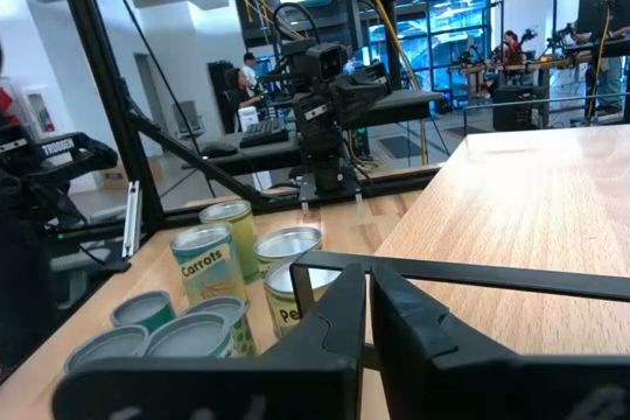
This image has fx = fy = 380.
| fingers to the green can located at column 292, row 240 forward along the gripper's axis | 9.8 inches |
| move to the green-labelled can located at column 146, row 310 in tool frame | Left: 9.0 inches, down: 7.9 inches, forward: 10.5 inches |
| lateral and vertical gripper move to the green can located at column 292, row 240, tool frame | Left: 2.1 inches, down: 4.0 inches |
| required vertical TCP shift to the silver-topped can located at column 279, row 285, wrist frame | Down: 4.1 inches |
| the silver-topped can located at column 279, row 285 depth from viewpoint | 11.9 inches |
